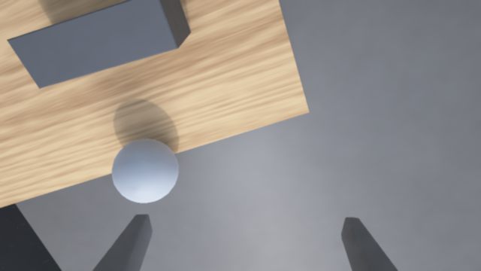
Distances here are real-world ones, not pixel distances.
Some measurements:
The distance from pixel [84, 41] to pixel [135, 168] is 100 millimetres.
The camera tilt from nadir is 31 deg.
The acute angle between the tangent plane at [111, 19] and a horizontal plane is 0 deg.
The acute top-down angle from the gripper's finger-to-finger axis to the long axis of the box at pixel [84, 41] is 16 deg.
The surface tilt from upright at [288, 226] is 90 deg.
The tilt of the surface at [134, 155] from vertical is 26 deg.
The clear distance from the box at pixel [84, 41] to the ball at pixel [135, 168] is 69 millimetres.
